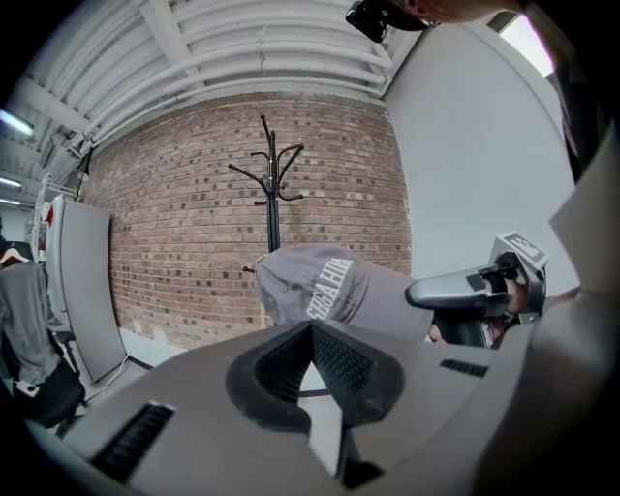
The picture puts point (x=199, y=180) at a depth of eighty-seven centimetres.
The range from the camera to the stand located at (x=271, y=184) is sixty-four centimetres.
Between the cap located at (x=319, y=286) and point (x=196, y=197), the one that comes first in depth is the cap located at (x=319, y=286).
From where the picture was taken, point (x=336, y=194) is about ninety-eight centimetres away.
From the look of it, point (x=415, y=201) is ninety-nine centimetres from the camera.
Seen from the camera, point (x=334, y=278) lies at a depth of sixteen centimetres.
